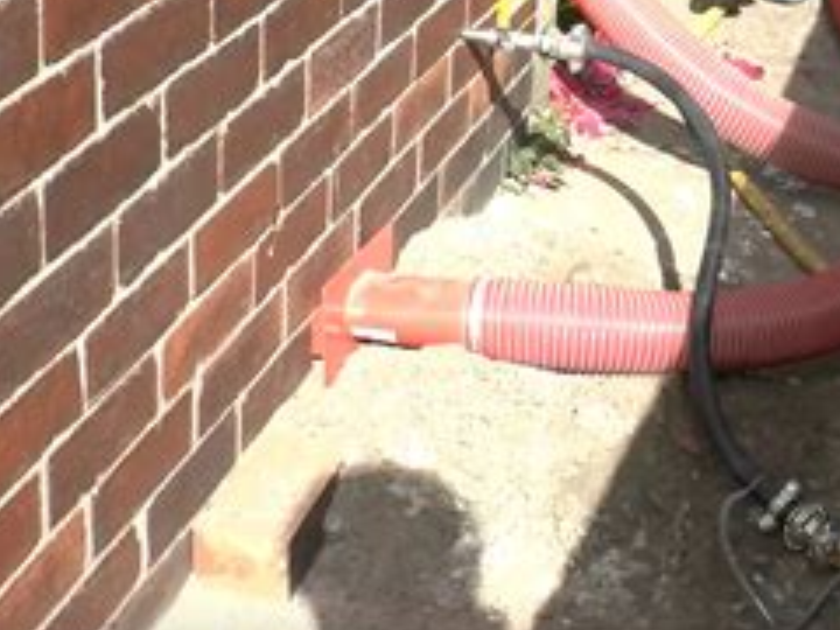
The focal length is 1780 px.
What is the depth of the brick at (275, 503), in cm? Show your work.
Edges: (286, 429), (240, 592)
True span ≈ 25.9 cm
Span in the image = √((286 − 240)² + (592 − 429)²) = 169 px
Depth = focal length × true span ÷ span in the image = 1780 × 25.9 ÷ 169 = 272.8 cm
